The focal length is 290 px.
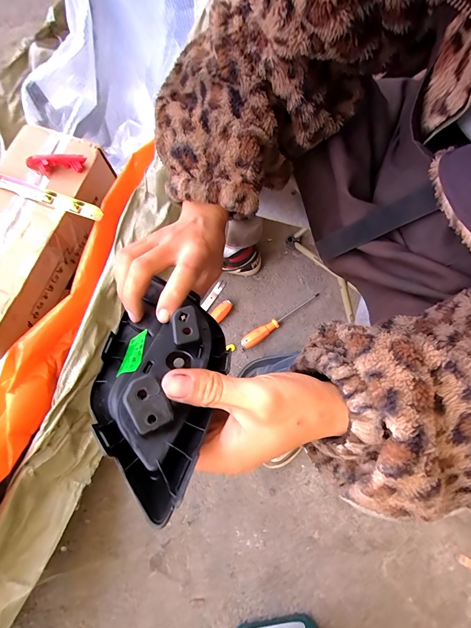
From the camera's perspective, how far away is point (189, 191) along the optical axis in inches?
12.19

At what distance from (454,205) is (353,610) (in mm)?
854

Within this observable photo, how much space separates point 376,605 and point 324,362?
2.527 feet

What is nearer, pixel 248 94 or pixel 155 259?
pixel 155 259

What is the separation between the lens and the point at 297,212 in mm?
482

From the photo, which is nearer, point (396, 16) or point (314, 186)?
point (396, 16)

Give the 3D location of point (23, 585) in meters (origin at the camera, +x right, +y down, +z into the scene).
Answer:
(-0.395, 0.506, 0.534)

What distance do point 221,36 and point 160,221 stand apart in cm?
41.1

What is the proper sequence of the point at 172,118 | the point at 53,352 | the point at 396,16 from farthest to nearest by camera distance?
the point at 53,352, the point at 172,118, the point at 396,16

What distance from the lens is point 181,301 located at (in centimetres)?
24.3

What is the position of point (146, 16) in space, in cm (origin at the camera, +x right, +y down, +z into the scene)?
(-25.9, -86.9, 83.6)

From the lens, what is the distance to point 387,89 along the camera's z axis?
415 millimetres

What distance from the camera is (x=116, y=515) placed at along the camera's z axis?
2.283 feet

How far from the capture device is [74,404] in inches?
25.27

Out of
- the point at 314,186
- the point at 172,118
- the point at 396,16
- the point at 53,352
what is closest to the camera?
the point at 396,16

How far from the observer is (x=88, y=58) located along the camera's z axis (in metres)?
0.785

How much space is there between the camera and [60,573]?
0.592 metres

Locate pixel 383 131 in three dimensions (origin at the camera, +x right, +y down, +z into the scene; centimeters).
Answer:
(20.2, -24.9, 39.1)

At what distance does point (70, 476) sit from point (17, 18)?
1366mm

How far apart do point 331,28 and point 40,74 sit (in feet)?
2.728

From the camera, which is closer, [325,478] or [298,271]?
[325,478]

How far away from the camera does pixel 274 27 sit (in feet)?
0.812

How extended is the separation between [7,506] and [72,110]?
950 millimetres
